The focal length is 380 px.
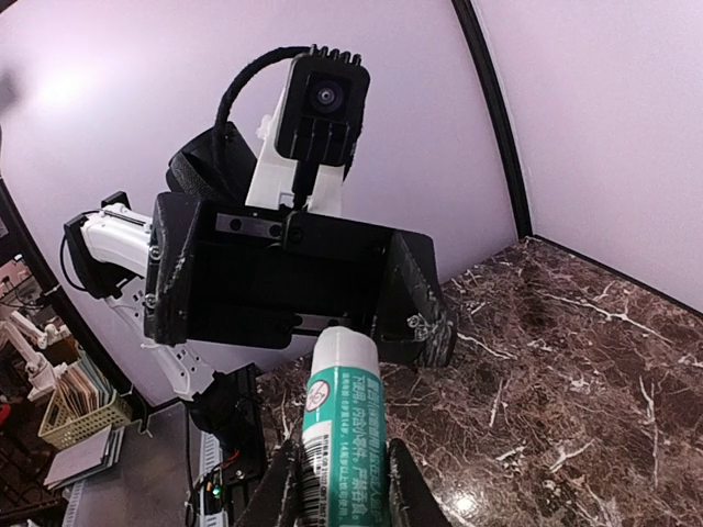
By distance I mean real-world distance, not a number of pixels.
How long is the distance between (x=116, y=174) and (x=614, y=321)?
90.0 cm

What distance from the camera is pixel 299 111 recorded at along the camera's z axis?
160 millimetres

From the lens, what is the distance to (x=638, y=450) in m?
0.314

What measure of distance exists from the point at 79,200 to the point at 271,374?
0.518m

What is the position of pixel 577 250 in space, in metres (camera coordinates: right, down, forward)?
(0.517, -0.029, 0.715)

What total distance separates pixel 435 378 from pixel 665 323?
0.396 m

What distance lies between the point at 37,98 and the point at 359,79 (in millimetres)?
704

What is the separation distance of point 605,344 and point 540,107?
46.1cm

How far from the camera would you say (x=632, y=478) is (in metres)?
0.292

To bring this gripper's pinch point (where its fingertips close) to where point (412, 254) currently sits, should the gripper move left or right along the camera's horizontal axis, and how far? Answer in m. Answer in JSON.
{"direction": "right", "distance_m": 0.030}

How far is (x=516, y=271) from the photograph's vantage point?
725mm

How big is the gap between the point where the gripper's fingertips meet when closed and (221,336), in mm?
100

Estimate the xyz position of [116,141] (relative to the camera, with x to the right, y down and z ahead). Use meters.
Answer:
(-0.406, -0.223, 0.575)

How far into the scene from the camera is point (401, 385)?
1.926ft

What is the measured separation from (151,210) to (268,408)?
427 millimetres

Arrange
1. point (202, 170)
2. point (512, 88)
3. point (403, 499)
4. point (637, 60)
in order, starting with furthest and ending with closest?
point (512, 88) > point (637, 60) > point (202, 170) > point (403, 499)

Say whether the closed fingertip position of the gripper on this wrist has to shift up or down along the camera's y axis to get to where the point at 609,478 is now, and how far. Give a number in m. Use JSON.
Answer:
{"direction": "down", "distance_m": 0.194}

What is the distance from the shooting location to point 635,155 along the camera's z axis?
46.4 cm

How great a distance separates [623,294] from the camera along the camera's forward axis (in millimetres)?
533

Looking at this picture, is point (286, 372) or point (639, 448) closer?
point (639, 448)

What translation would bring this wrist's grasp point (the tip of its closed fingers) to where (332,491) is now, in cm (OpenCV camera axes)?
(-0.2, -0.2, -2.0)

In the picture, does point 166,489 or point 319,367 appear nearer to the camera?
point 319,367

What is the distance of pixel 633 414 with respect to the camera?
1.169 ft

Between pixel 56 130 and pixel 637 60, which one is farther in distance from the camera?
pixel 56 130

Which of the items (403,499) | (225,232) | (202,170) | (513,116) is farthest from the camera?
(513,116)

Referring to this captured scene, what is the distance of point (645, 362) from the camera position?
0.407 metres

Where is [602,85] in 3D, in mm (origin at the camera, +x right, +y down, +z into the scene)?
(424, -291, 462)
